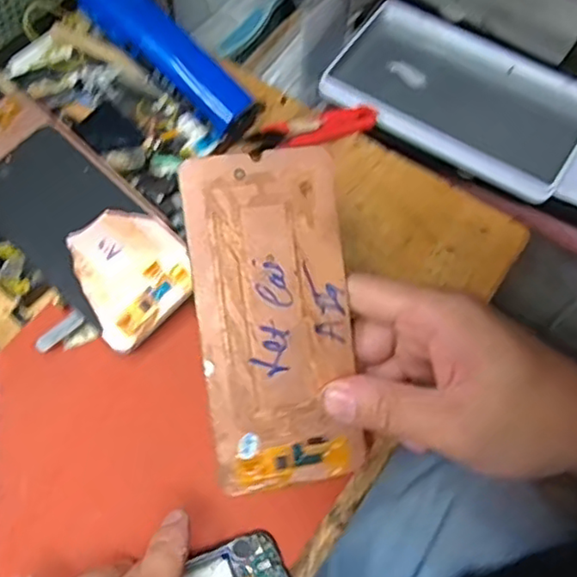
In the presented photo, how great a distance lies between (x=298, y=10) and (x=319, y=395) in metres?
0.43

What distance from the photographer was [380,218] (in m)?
0.41

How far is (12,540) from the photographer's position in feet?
1.01

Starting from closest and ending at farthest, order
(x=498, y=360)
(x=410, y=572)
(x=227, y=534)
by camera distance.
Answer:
1. (x=498, y=360)
2. (x=227, y=534)
3. (x=410, y=572)

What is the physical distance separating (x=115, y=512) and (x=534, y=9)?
46.6cm

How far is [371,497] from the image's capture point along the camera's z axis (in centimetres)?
51.4

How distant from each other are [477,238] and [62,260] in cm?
25.7

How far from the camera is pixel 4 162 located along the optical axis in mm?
381

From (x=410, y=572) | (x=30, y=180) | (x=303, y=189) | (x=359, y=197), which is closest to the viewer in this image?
(x=303, y=189)

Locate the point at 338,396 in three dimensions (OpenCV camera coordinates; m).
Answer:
(0.022, 0.049, 0.281)

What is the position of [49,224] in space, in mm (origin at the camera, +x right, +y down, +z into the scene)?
(-143, -38, 367)

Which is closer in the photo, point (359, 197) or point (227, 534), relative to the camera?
point (227, 534)

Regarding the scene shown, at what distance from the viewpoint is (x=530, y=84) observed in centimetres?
46.8

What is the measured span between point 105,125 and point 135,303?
0.466ft

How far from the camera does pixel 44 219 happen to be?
0.37 m

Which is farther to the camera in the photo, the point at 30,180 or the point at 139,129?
the point at 139,129

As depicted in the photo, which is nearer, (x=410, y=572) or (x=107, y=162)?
(x=107, y=162)

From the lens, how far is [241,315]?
0.28 metres

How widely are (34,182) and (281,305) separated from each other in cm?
19.4

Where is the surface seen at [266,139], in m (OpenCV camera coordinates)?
(-0.016, -0.101, 0.429)

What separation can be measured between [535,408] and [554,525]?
0.890 feet

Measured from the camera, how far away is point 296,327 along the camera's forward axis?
283 mm

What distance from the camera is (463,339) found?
0.26 metres
